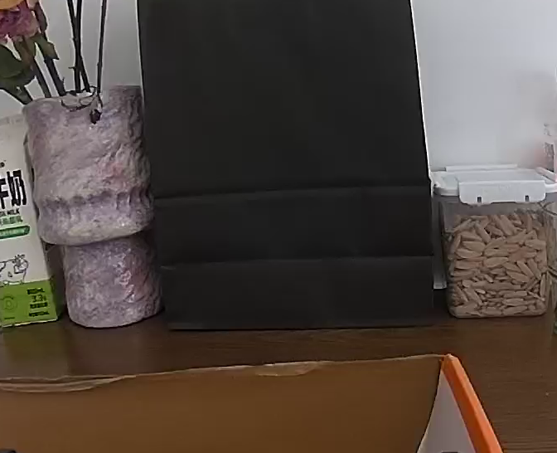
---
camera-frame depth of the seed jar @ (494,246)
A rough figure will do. 53 centimeters
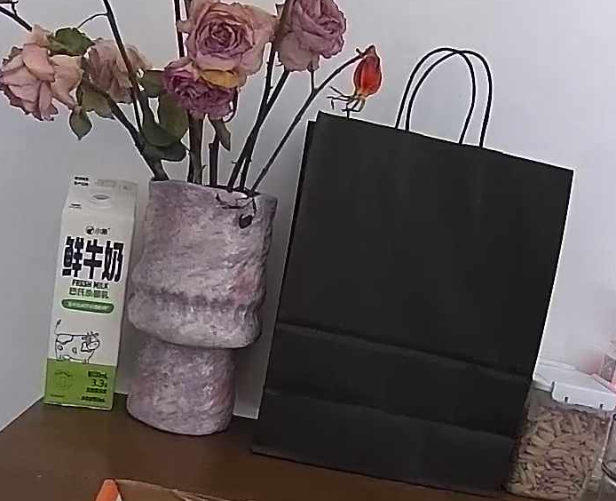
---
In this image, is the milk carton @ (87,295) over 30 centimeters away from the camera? Yep
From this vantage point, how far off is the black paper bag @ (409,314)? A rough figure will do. 62 centimeters
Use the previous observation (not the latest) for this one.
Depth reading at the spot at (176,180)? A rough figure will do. 57 centimeters
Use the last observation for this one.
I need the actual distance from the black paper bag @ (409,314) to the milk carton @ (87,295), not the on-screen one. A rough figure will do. 31 centimeters
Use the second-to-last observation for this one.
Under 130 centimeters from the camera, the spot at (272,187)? Yep
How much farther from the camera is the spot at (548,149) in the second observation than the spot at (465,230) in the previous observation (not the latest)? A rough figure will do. 19 centimeters
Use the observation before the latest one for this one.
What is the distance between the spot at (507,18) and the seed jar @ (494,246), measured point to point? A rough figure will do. 24 centimeters
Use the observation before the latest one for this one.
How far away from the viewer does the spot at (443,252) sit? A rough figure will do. 55 centimeters
